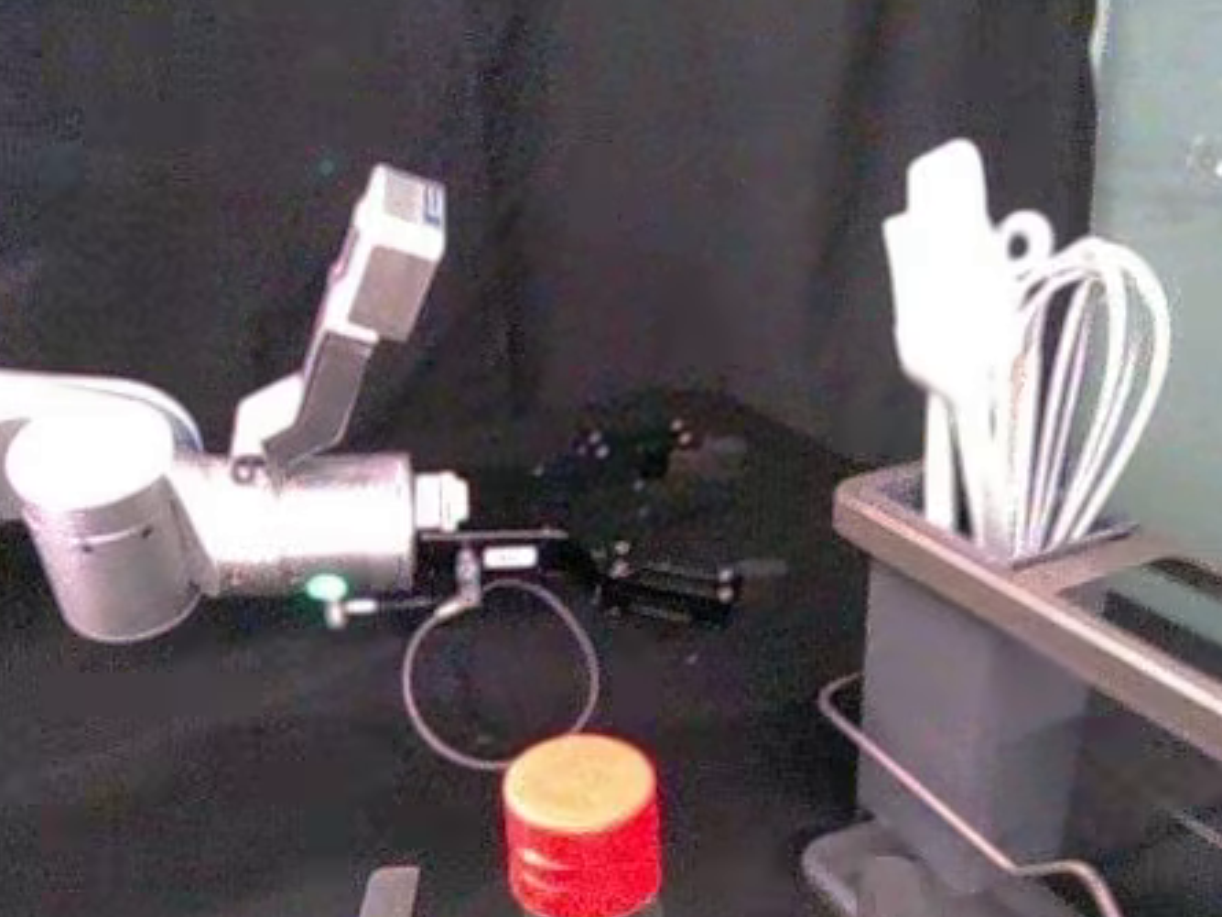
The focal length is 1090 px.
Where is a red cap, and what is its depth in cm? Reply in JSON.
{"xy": [578, 797], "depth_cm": 20.3}
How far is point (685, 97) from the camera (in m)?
0.827
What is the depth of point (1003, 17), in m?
0.829
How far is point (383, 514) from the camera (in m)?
0.426
